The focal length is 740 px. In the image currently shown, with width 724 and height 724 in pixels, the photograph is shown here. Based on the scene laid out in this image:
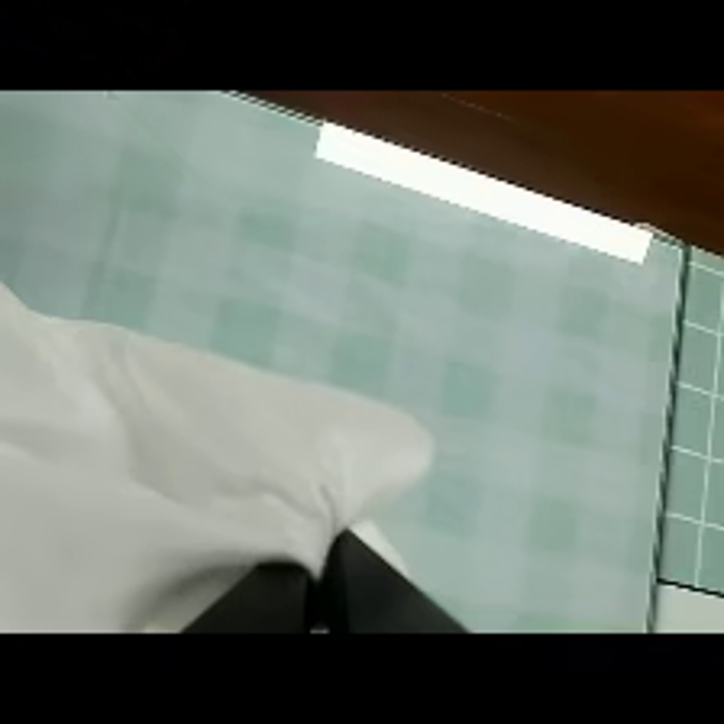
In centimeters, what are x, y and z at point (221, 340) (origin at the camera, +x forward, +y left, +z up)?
(46.6, 5.8, 4.0)

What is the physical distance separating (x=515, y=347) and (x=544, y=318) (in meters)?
0.034

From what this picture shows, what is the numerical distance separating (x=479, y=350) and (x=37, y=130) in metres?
0.320

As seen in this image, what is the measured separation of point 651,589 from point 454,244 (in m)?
0.282

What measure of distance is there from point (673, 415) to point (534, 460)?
12.4 cm

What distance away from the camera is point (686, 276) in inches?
22.62

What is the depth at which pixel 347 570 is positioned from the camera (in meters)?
0.163

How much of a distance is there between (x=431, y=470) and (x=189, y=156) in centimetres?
25.9

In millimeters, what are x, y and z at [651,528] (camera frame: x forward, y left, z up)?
(533, -242, -90)

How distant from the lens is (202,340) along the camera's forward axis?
1.517 feet

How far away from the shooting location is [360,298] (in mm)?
499

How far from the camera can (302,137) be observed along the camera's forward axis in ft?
1.662

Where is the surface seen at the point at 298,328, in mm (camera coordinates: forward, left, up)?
(483, 10, 49)

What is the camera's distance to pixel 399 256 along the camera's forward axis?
512 millimetres

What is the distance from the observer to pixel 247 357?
469 mm

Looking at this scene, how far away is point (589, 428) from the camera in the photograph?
53.3 centimetres

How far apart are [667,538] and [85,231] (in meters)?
0.450

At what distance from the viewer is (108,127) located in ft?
1.537
